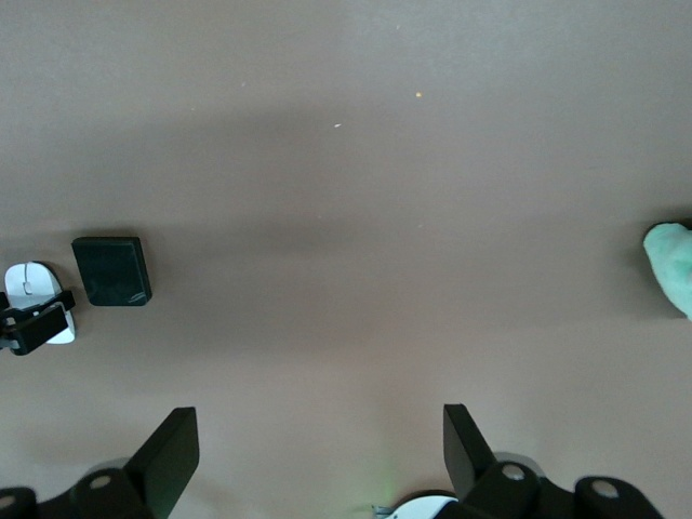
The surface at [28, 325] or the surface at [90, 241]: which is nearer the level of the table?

The surface at [90, 241].

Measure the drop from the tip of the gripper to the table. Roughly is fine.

12in.

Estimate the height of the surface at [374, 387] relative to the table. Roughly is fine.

0in.

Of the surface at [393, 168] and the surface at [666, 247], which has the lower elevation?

The surface at [393, 168].

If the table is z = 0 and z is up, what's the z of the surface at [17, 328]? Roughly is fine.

4in.

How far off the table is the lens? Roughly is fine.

17in.

